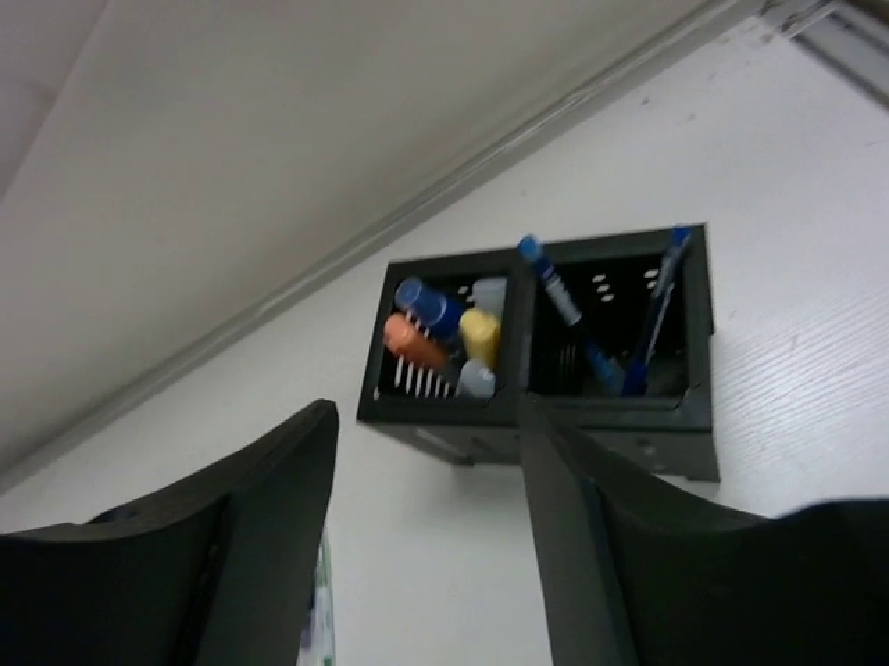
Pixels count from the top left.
Report fingertip-to-yellow highlighter at pixel 479,326 range. I need it in centimeters. Roughly is fine. -> About 15 cm.
Report fingertip-to-black box at pixel 661,430 range. I need it in centimeters. Roughly is fine. -> About 14 cm.
Report fingertip-to-orange highlighter at pixel 403,339 range. I need it in centimeters. Roughly is fine. -> About 16 cm.
Report fingertip-to-blue pen at pixel 671,262 range. I need it in centimeters. Roughly is fine. -> About 17 cm.
